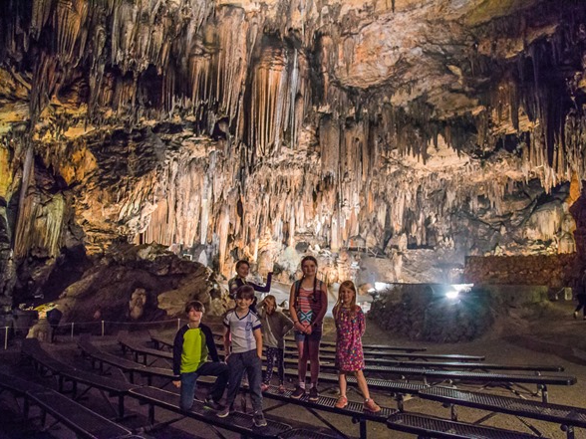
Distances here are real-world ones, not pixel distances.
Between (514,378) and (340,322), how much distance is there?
7.06ft

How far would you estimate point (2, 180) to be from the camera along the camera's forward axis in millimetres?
13736

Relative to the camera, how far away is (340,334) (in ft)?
12.3

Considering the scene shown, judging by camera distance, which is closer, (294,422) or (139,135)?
(294,422)

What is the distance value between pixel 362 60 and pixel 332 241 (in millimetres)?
14899

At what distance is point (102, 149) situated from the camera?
46.0 ft

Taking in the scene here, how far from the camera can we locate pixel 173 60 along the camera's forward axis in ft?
33.5

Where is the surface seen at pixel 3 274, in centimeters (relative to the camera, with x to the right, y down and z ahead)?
(-1082, 205, 1421)

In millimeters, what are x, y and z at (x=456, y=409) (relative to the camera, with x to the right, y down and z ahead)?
(1989, 2309, 4579)

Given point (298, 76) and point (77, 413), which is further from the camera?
point (298, 76)

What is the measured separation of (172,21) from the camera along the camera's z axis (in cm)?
902

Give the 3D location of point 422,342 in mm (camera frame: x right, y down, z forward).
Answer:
(3275, 3136, 9584)

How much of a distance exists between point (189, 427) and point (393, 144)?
42.2 ft

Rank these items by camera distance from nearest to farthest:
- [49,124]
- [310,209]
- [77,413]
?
[77,413] → [49,124] → [310,209]

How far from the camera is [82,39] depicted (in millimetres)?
8894

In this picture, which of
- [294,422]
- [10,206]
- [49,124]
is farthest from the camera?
[10,206]

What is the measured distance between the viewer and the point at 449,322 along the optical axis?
9775 millimetres

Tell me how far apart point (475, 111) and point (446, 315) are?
717cm

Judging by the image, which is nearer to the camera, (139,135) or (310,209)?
(139,135)

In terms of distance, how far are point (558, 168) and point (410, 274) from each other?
57.4ft

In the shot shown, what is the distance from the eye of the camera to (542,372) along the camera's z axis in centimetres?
618

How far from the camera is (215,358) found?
363cm

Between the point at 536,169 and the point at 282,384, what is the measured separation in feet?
52.2
